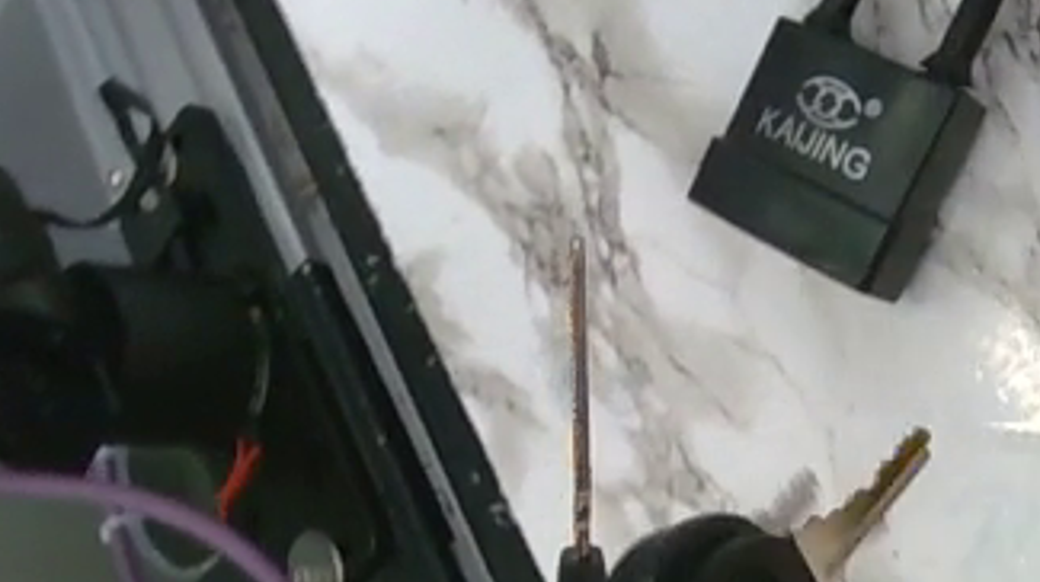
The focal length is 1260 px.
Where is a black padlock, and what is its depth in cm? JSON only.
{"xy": [840, 155], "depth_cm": 27.5}
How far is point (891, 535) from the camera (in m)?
0.300
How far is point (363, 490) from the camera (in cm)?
41.7
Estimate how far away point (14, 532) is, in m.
0.590
